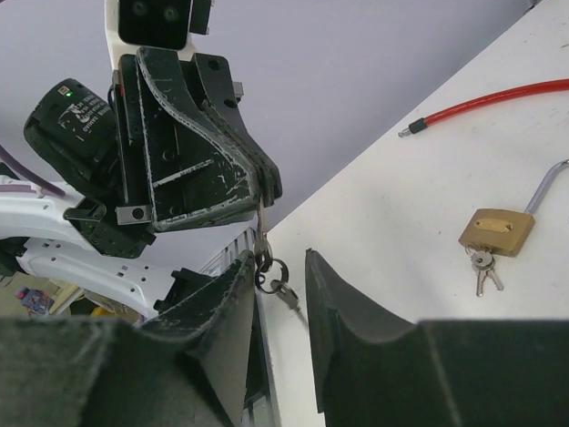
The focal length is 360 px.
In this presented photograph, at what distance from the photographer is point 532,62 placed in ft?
1.667

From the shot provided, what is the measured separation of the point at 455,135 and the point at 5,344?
0.572 m

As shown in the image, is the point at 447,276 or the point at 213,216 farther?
the point at 447,276

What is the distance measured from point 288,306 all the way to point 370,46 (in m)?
0.495

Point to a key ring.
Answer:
[271,268]

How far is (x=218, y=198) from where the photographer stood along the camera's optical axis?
0.514 feet

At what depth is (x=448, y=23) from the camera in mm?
664

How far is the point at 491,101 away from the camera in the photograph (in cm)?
50.4

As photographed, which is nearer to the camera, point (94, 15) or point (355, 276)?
point (355, 276)

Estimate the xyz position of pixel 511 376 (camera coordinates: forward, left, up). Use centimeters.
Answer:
(3.1, -2.0, -1.5)

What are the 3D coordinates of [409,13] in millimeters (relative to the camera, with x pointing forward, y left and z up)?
(645, -228, 366)

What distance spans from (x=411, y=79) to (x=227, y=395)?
0.747 m

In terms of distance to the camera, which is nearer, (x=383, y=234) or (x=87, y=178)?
(x=87, y=178)

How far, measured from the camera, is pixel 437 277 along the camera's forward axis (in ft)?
1.252

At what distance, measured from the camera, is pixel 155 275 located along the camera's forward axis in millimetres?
459

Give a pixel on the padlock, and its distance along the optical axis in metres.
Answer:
(496, 231), 0.351 metres

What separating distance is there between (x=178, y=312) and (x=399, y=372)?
0.056 metres

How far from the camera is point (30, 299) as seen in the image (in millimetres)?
2013

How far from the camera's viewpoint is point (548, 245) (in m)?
0.324
